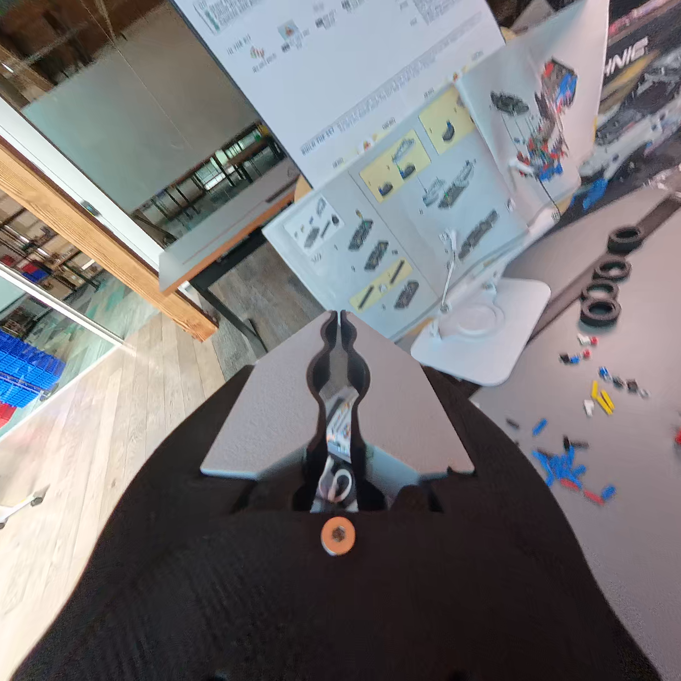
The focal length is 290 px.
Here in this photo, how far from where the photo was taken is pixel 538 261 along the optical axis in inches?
21.05

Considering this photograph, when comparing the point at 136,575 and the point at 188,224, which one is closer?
the point at 136,575

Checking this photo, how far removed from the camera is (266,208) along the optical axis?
1421 mm

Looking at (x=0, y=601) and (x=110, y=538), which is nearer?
(x=110, y=538)

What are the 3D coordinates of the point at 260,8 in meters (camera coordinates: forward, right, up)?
(0.285, -0.079, 0.331)

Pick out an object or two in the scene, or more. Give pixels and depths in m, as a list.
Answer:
- open grey instruction booklet [398,228]: 0.329 m

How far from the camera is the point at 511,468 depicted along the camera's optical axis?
0.215 feet

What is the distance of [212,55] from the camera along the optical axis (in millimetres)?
282

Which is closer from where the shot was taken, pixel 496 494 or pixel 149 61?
pixel 496 494

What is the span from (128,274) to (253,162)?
2501mm

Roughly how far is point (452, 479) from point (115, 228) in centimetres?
375.4

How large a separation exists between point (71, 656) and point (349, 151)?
0.374m

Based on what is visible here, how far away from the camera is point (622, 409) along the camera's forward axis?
34.6 cm

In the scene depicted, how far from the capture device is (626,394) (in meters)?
0.352

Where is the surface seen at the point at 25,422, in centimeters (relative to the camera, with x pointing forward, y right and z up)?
(320.6, -353.2, -92.1)

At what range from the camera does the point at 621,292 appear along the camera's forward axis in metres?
0.430

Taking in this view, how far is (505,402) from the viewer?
41.2 centimetres

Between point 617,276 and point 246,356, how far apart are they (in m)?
1.929
